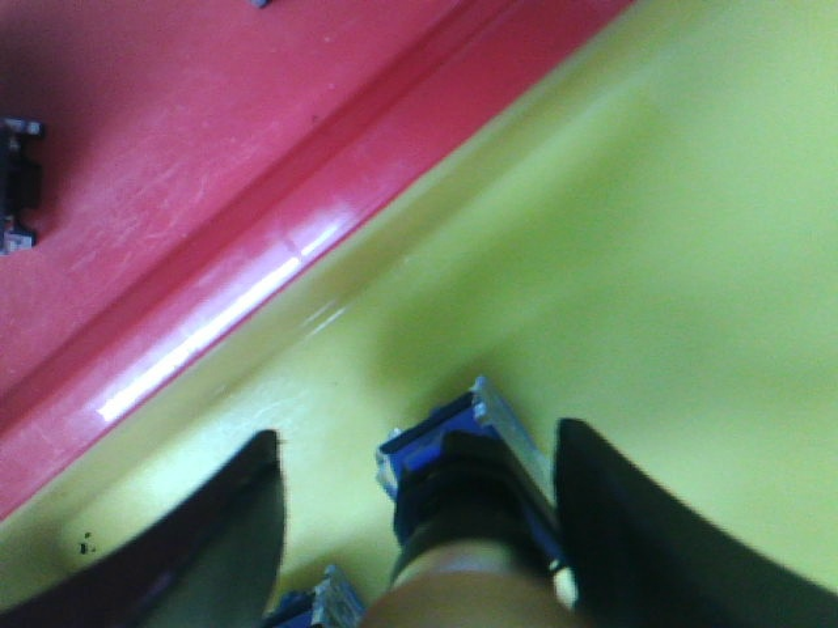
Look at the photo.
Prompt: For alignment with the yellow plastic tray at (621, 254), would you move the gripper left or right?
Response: right

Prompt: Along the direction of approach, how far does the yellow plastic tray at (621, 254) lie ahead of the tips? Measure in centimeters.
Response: 5.3 cm

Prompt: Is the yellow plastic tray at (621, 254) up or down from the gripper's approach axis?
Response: up

